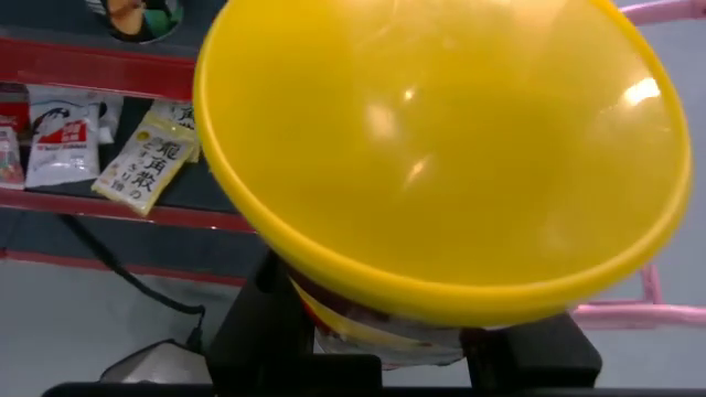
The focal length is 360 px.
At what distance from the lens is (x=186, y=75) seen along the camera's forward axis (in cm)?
31.8

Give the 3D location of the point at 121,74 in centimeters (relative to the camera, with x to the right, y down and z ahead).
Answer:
(-20.3, -11.2, 32.2)

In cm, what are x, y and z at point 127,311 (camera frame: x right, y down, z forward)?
(-65.9, 33.0, 107.5)

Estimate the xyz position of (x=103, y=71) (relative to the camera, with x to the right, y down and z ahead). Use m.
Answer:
(-0.219, -0.114, 0.321)

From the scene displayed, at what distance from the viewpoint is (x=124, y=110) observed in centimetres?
76.2

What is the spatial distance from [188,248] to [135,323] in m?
0.276

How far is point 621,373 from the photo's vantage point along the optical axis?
1.090m

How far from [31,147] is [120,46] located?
1.930 ft

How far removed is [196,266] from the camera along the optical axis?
1038 millimetres

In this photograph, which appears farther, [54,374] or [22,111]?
[54,374]

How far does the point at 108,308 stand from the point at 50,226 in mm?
291

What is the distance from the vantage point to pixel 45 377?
40.22 inches

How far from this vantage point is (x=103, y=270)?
109.5cm

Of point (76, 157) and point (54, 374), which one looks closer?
point (76, 157)

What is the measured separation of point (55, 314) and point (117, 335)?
193 mm

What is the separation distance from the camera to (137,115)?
0.759 metres

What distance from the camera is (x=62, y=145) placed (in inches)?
27.22

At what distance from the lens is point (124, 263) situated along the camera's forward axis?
3.400 ft

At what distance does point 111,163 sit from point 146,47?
1.580 ft

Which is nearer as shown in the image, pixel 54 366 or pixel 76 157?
pixel 76 157

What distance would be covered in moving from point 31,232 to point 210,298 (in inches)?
21.33
